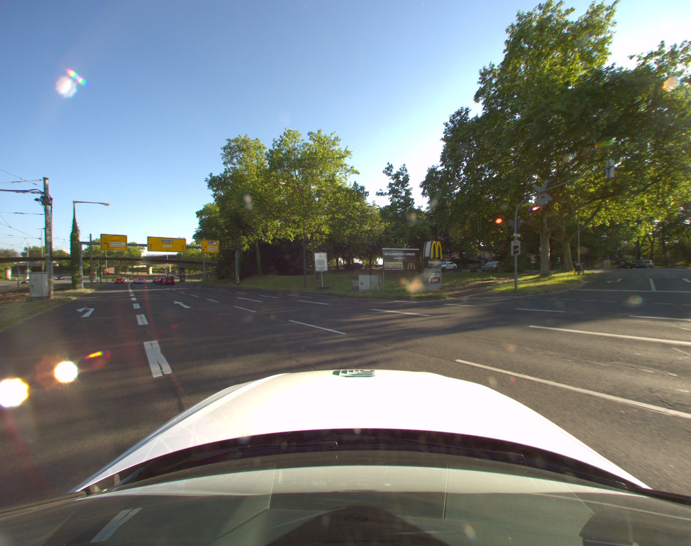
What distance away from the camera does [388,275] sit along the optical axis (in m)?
37.6

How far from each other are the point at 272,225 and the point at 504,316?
1288 inches

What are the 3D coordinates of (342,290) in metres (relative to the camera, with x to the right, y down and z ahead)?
(-0.63, 1.48, 19.75)

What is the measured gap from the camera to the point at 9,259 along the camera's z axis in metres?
58.9

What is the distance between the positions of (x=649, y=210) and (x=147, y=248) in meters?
61.7

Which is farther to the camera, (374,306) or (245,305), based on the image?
(245,305)

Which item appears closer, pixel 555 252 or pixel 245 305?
pixel 245 305

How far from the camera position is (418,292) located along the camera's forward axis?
16226mm

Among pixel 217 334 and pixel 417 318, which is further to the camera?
pixel 417 318

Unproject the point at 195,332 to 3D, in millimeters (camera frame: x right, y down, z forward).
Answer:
(-4426, 1704, 7377)

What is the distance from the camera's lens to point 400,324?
761 centimetres

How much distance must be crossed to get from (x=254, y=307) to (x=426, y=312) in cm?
833

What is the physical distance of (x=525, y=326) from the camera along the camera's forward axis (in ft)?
22.3

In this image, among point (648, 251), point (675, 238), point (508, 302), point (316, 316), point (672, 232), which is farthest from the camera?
point (648, 251)

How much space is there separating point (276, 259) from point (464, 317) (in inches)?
1593

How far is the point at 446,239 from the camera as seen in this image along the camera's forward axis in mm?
55816

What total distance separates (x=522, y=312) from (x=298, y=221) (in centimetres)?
2205

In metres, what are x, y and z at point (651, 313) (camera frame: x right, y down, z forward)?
(9.23, 1.28, 7.93)

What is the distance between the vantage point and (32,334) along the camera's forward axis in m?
7.36

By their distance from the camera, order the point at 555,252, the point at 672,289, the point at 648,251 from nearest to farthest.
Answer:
the point at 672,289 → the point at 555,252 → the point at 648,251

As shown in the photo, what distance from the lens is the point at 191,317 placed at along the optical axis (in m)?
10.1

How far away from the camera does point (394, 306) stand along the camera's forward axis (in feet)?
38.7

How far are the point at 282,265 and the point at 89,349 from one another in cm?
4217
